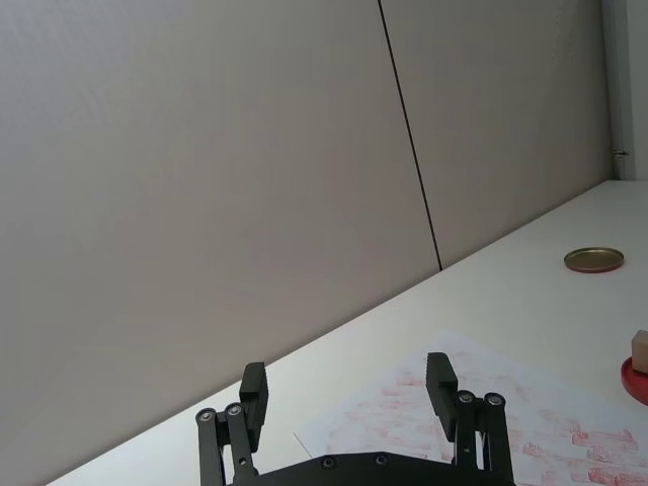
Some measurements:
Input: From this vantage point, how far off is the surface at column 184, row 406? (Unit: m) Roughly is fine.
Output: 0.49 metres
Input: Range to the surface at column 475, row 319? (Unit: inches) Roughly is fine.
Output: 16 inches
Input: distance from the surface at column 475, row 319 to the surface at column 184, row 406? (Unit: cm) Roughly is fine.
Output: 36 centimetres
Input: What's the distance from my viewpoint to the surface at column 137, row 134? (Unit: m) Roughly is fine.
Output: 0.42 metres
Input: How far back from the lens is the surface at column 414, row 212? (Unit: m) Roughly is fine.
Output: 0.62 metres
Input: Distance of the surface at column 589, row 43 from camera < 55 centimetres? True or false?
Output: false
